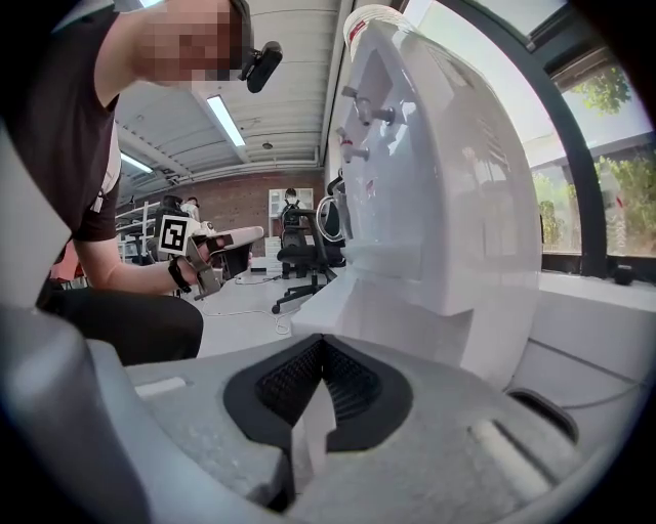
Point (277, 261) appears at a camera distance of 10 feet.
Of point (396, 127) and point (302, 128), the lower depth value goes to point (396, 127).
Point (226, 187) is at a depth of 11 feet.
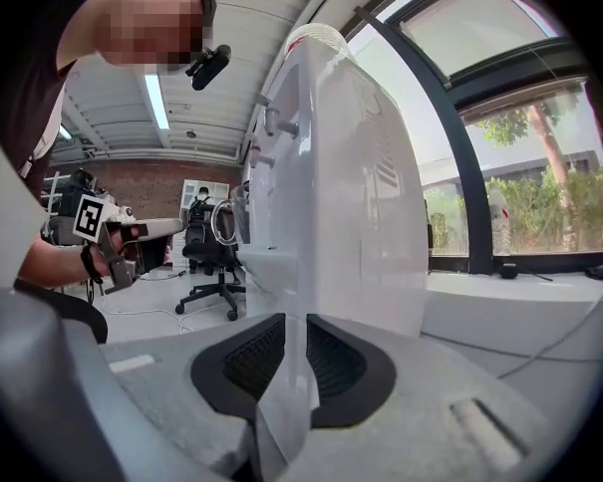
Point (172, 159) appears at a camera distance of 9 feet.
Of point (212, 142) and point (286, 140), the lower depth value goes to point (286, 140).
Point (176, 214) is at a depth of 9 feet.
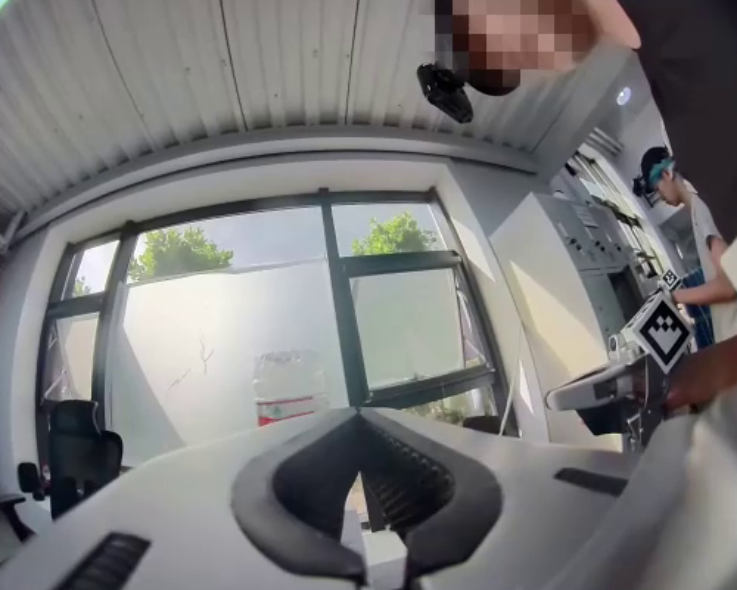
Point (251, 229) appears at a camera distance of 5 feet.
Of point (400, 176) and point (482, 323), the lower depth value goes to point (482, 323).
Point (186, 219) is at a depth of 5 feet.
